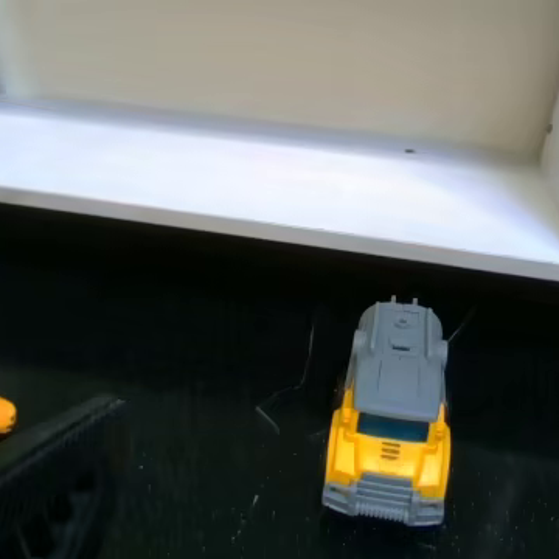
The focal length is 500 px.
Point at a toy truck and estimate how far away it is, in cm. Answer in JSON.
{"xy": [390, 434], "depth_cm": 22.3}
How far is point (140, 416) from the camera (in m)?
0.287
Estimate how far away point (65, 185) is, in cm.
33.3
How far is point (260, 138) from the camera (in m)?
0.430
